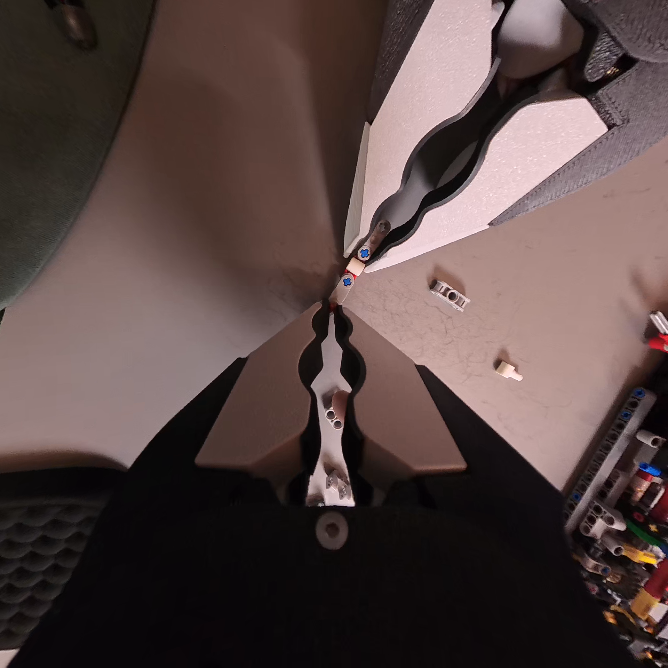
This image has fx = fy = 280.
What's the depth of the long grey beam seen at (611, 452) in this frame?
A: 40.2 centimetres B: 18.1 centimetres C: 26.9 centimetres
B

Depth estimate for the point at (11, 231), please.
A: 27.8 centimetres B: 6.7 centimetres C: 13.6 centimetres
C

What's the z-distance of the point at (264, 198) from the camera?
A: 8.0 centimetres B: 15.7 centimetres C: 4.1 centimetres
B

What distance separates the point at (513, 395) from the long grey beam seen at (611, 452)?
A: 10.5 centimetres B: 15.8 centimetres C: 7.0 centimetres D: 23.6 centimetres
C

